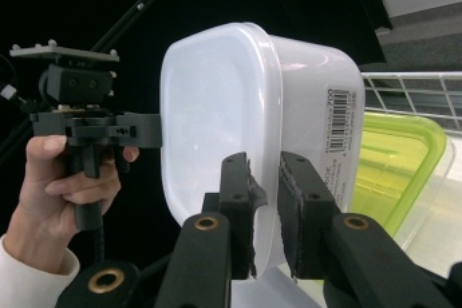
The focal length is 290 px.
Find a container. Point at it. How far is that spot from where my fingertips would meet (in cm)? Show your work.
Where the fingertips would meet: pixel (260, 177), depth ≈ 11.2 cm
Container: pixel (263, 97), depth ≈ 10.6 cm
Forward = object depth - fingertip depth = 10.6 - 11.2 = -0.6 cm
Right of the fingertips ≈ 0.0 cm
Down from the fingertips ≈ -3.0 cm
Straight-line distance = sqrt(forward^2 + right^2 + down^2) = sqrt((-0.6)^2 + 0.0^2 + (-3.0)^2) = 3.1 cm
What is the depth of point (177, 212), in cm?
21.3
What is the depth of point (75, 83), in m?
0.256
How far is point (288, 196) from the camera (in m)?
0.088
